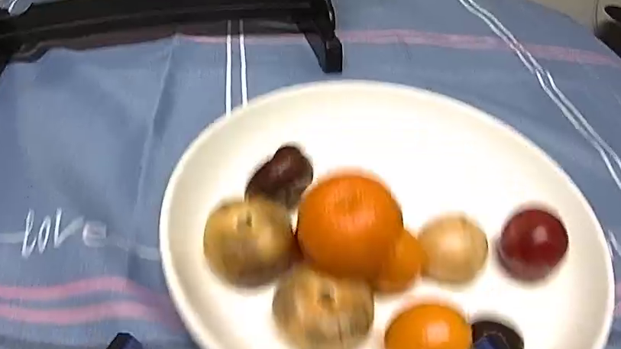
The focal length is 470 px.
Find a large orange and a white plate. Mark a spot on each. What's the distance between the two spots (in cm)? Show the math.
Large orange: pixel (350, 220), depth ≈ 19.2 cm
White plate: pixel (443, 154), depth ≈ 31.9 cm
Difference across the image ≈ 9.0 cm
Depth difference = 31.9 − 19.2 = 12.7 cm
Distance = √(difference across the image² + depth difference²) = √(9.0² + 12.7²) = 15.6 cm
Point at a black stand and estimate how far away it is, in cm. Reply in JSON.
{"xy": [1, 37], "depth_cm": 37.7}
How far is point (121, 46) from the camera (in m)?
0.424
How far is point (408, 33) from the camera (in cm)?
47.3
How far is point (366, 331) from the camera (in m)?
0.201
